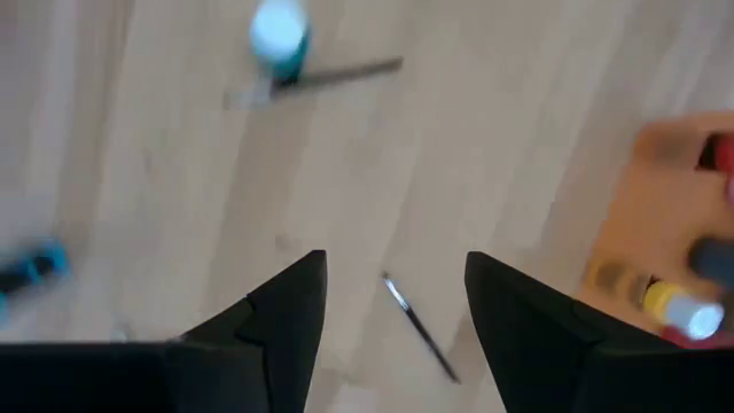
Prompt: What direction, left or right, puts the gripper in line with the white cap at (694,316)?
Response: I'm going with right.

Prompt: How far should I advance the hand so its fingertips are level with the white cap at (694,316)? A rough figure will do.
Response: Roughly 13 cm ahead of the tips.

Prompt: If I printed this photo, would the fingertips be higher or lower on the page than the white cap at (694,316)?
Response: The fingertips are higher in the photo.

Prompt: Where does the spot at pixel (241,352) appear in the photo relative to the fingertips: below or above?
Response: In the photo, the spot at pixel (241,352) is below the fingertips.

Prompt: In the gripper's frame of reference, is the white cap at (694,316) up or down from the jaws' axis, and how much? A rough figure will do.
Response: You'd move 12 cm down.

